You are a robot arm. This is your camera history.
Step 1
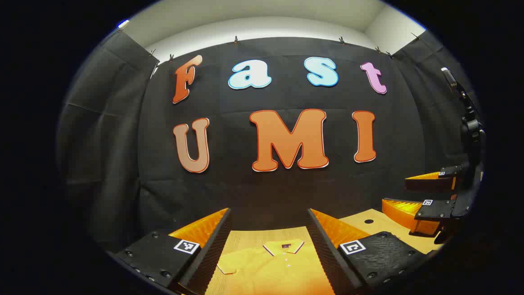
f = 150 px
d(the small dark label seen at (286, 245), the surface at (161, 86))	1.28 metres
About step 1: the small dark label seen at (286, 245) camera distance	0.50 metres
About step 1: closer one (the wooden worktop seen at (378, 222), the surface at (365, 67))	the wooden worktop seen at (378, 222)
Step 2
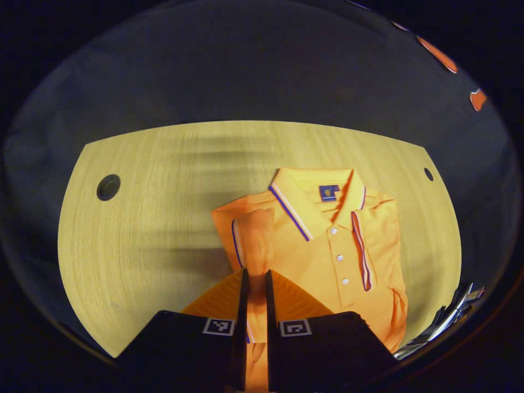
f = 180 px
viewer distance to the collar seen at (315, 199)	0.27 metres
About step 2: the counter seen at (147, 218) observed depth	0.22 metres
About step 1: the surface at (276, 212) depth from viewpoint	0.67 metres
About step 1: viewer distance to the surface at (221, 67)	0.70 metres
